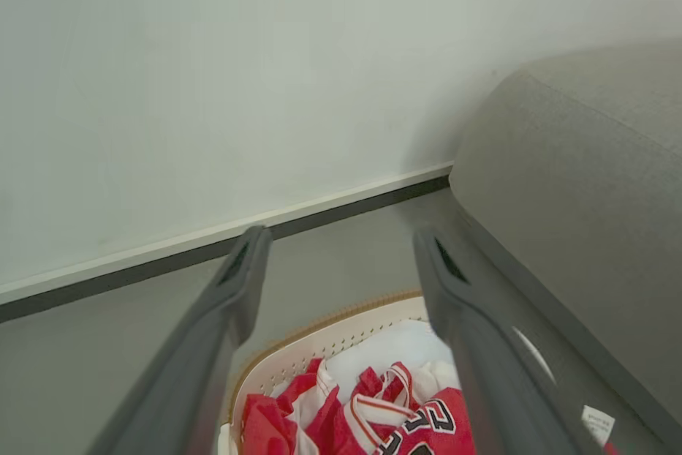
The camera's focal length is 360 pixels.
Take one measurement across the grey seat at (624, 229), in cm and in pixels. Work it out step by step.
Physical size: about 45.3 cm
Endpoints: (624, 47), (624, 396)
Size in the image = 396 - 47 = 349 px
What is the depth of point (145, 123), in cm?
42.8
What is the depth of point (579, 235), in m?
0.42
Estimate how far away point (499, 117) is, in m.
0.50
